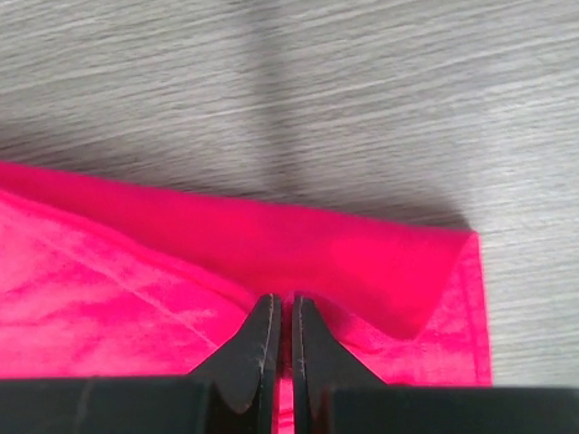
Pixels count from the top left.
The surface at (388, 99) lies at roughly 7.4 in from the camera.
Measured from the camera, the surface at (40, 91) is 8.0 in away.
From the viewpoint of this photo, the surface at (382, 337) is 8.1 in away.
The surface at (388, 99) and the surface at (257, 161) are 2.2 in apart.
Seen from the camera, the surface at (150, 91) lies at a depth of 7.8 in.
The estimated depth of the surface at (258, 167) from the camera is 8.0 in.
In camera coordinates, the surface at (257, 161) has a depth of 7.9 in.
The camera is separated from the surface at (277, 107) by 7.6 in.
